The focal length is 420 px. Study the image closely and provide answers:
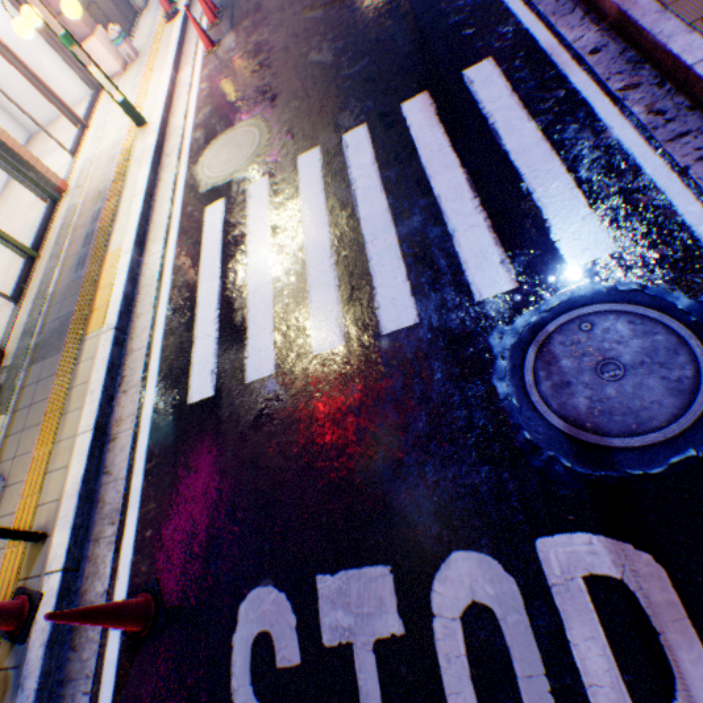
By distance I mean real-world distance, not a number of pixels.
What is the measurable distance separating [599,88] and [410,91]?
2162 mm

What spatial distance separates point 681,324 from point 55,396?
6190mm

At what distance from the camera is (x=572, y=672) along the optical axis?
2228mm

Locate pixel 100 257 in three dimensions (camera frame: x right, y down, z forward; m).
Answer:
(-3.80, -1.42, 6.26)

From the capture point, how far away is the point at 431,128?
482 cm

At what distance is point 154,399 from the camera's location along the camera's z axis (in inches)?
180

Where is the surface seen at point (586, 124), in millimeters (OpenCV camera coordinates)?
(2114, -2049, 3942)

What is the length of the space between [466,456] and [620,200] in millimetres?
2373

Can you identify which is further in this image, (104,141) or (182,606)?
(104,141)

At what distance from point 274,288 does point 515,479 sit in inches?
121

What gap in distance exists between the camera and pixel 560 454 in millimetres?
2743

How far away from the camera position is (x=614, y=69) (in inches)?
162

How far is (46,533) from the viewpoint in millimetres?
3948

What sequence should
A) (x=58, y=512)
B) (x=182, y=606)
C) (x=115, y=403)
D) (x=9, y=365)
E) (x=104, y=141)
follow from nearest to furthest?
(x=182, y=606) → (x=58, y=512) → (x=115, y=403) → (x=9, y=365) → (x=104, y=141)

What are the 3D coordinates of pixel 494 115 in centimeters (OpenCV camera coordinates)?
(147, -245, 450)

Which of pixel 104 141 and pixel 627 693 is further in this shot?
pixel 104 141

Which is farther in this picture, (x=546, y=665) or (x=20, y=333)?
(x=20, y=333)

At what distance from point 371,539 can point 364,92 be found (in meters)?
5.56

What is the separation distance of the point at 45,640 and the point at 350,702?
2.73 meters

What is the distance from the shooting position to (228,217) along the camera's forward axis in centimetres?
570

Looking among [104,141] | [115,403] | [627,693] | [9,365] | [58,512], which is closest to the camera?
[627,693]

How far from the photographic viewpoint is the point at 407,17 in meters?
6.22

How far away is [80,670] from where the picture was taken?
3349 millimetres
